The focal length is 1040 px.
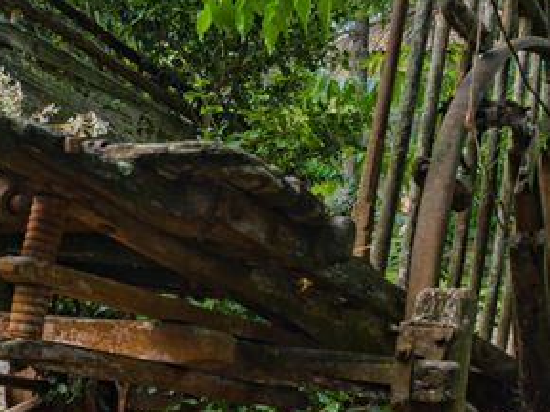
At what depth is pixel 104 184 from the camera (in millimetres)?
1504

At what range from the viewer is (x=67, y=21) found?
14.7 feet

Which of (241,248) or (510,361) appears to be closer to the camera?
(241,248)

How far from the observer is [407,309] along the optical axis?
6.93ft

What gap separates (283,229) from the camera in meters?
1.78

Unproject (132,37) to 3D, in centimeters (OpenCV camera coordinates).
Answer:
(-71, -84, 517)

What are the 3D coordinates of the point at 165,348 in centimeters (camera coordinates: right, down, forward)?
(-19, 25, 182)

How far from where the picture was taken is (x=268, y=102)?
4645 mm

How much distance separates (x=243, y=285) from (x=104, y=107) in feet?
6.73

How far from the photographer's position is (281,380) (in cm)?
206

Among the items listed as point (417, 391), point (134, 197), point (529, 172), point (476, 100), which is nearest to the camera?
point (134, 197)

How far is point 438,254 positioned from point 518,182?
0.82m

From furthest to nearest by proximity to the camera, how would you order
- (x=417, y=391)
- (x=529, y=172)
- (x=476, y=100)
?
(x=529, y=172) → (x=476, y=100) → (x=417, y=391)

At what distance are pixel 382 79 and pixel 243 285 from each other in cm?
60

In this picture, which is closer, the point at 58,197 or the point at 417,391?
the point at 58,197

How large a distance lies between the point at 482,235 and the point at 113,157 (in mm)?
1575

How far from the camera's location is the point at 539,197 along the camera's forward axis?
115 inches

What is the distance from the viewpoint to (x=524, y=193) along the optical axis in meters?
2.88

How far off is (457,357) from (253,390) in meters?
0.43

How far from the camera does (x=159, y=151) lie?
154cm

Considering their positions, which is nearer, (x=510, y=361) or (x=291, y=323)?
(x=291, y=323)

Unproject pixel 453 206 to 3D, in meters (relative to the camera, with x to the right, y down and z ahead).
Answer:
(0.38, 0.00, 2.30)

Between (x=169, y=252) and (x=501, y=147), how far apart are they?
1.97 metres
